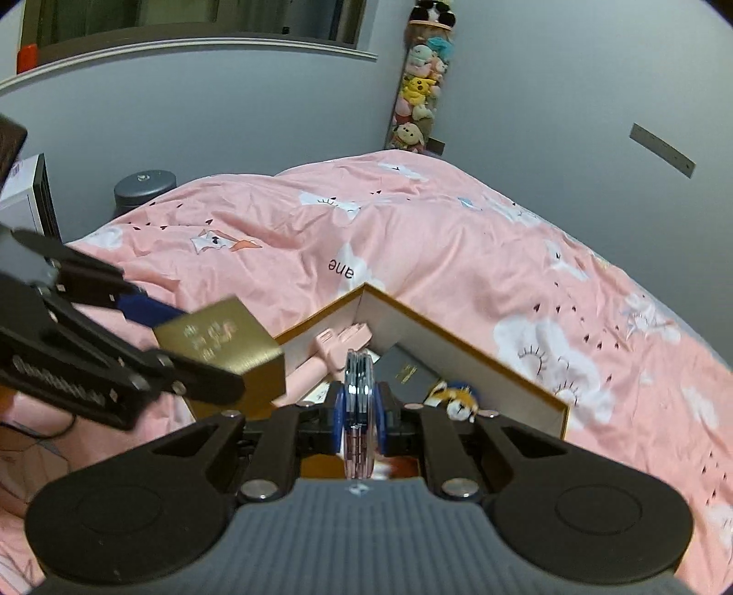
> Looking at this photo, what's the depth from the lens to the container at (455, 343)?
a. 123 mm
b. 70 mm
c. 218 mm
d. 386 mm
d. 386 mm
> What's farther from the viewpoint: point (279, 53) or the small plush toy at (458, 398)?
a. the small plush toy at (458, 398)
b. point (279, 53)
b. point (279, 53)
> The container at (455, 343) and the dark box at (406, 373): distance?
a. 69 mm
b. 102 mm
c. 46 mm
a. 69 mm
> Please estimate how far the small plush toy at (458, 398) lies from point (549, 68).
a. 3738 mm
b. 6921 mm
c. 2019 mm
c. 2019 mm
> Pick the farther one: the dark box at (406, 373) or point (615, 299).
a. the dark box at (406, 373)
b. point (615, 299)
b. point (615, 299)
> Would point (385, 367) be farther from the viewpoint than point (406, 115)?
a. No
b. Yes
a. No
